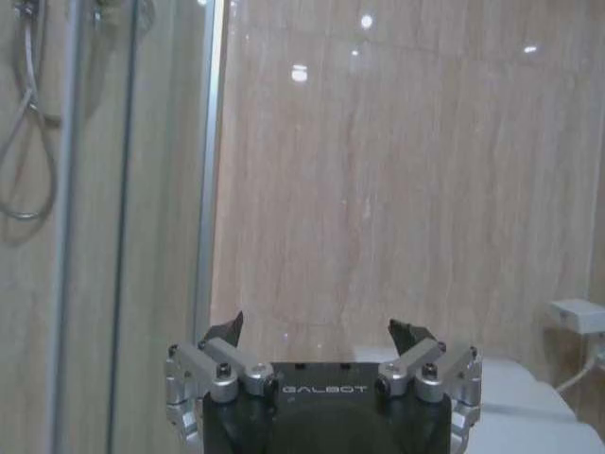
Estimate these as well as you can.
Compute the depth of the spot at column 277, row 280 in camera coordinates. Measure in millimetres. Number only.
823

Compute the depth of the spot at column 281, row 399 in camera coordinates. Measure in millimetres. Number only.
121

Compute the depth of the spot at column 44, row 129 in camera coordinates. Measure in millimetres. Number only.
820

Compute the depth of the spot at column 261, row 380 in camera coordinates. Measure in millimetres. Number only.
122

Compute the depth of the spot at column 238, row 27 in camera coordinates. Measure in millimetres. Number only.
849

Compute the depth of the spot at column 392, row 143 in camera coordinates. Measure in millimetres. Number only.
852

